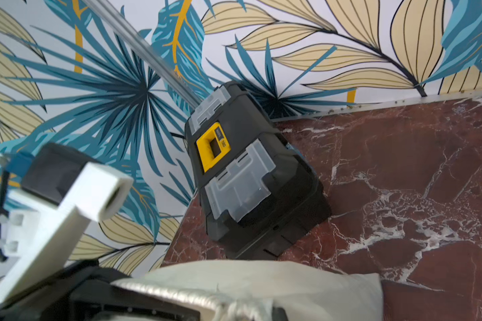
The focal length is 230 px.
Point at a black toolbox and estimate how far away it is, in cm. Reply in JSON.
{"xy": [263, 204], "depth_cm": 35.7}
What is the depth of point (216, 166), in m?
0.435
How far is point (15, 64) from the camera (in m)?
0.482
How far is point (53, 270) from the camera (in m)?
0.148
